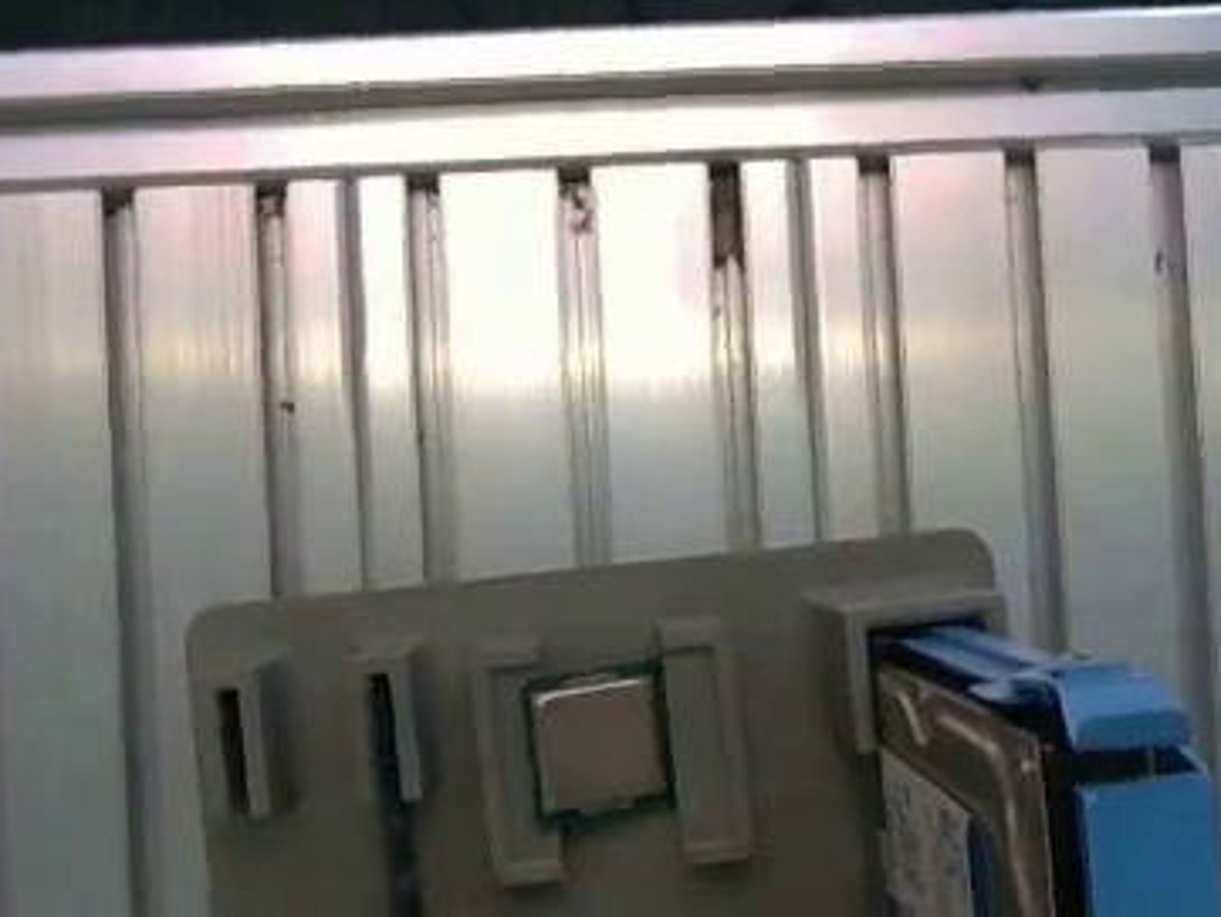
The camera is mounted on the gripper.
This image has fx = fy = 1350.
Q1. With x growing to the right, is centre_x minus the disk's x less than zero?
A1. yes

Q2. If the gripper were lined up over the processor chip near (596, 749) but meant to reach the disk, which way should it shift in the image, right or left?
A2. right

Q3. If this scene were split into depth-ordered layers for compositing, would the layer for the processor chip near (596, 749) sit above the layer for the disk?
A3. no

